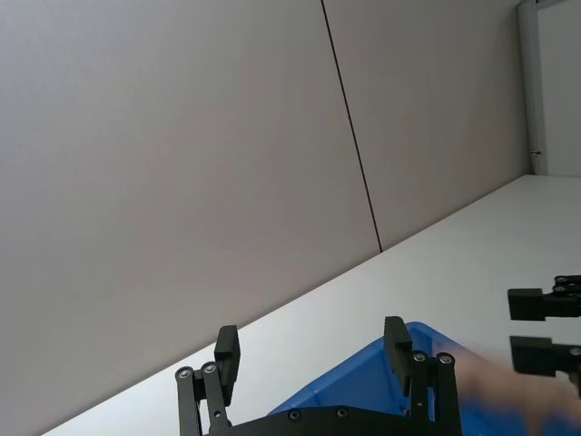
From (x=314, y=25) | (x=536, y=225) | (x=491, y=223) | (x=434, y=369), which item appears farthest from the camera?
(x=491, y=223)

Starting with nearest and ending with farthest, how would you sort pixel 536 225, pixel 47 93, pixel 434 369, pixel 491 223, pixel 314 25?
pixel 434 369 < pixel 47 93 < pixel 314 25 < pixel 536 225 < pixel 491 223

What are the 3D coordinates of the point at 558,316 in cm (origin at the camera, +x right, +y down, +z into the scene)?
(16.6, 6.5, 22.0)

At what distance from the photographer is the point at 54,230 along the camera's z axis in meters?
0.422

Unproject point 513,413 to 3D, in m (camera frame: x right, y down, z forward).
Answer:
(0.165, 0.150, 0.264)

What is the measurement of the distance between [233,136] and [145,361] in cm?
33.3

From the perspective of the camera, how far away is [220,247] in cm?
51.3

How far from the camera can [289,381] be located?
41.1 cm

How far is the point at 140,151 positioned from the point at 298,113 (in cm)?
23.2

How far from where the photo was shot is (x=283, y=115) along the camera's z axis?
1.744ft

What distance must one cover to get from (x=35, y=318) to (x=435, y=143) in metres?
0.673

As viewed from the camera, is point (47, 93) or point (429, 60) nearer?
point (47, 93)

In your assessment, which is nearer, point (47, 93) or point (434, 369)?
point (434, 369)

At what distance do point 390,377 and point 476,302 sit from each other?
190mm

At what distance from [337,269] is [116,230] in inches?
13.71

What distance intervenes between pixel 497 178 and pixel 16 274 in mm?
846

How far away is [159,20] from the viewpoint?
443 mm

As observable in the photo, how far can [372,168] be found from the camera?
2.015 feet

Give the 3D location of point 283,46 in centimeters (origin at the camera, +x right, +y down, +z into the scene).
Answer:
(-1.2, -24.0, 51.7)

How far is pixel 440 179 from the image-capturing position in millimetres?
688

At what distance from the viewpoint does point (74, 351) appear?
1.462ft

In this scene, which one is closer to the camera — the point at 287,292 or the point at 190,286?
the point at 190,286

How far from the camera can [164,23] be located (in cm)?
44.6
